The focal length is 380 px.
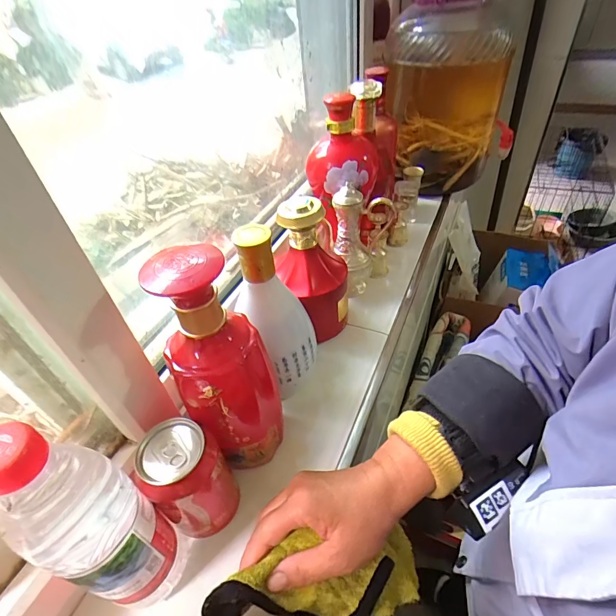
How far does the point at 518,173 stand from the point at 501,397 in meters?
1.213

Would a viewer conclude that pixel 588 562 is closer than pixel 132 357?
Yes

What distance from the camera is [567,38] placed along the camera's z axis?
1037 mm

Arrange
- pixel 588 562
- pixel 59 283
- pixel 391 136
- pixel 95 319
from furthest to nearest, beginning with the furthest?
pixel 391 136 → pixel 95 319 → pixel 59 283 → pixel 588 562

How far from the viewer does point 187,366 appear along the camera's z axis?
0.290 m

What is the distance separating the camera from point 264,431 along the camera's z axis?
0.357 metres

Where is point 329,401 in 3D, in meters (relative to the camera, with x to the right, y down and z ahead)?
(0.026, 0.111, 0.448)

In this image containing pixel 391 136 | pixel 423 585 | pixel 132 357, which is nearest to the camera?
pixel 132 357

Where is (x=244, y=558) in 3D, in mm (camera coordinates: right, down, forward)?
(-48, 189, 286)

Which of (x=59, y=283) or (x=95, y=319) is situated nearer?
(x=59, y=283)

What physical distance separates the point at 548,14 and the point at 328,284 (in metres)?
1.096

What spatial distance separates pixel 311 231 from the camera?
17.16 inches

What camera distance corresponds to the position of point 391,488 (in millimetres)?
294

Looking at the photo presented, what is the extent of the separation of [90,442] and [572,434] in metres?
0.367

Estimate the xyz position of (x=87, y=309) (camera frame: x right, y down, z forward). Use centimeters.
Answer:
(-14.6, 0.1, 25.2)

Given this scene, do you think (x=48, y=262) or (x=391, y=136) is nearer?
(x=48, y=262)

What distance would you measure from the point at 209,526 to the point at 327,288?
0.271 metres

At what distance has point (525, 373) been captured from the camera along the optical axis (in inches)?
12.16

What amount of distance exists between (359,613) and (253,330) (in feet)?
0.733

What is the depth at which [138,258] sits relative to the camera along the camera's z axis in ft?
2.810

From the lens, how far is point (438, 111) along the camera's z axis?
2.496 ft

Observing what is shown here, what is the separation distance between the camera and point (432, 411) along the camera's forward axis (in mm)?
324

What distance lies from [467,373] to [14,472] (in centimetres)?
31.3
